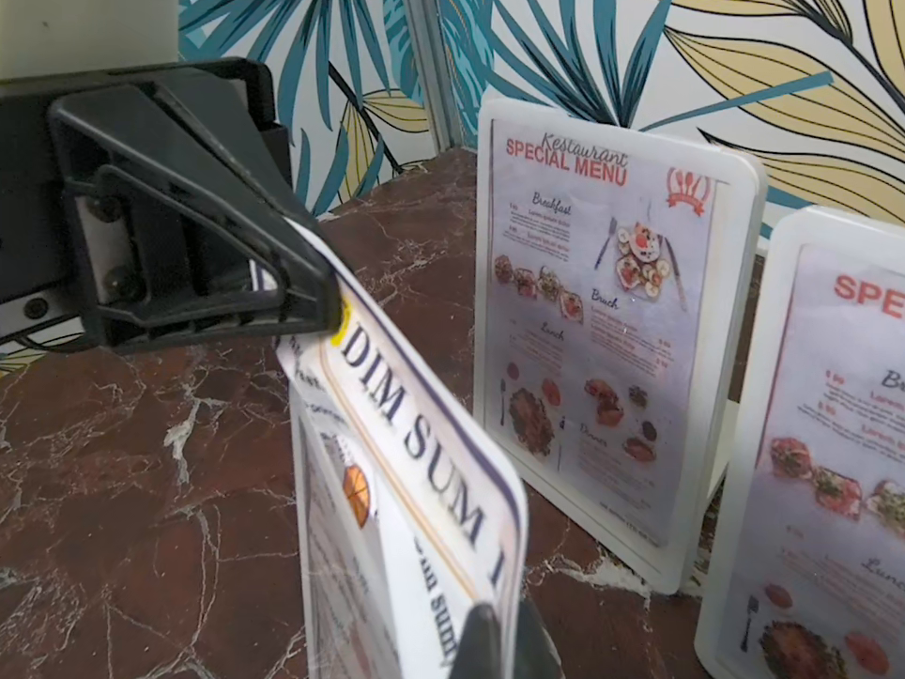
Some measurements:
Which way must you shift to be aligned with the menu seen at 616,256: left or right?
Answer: I'd say right.
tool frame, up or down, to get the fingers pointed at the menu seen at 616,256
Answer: It's down in the gripper's frame.
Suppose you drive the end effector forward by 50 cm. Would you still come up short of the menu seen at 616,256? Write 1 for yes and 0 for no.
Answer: 0
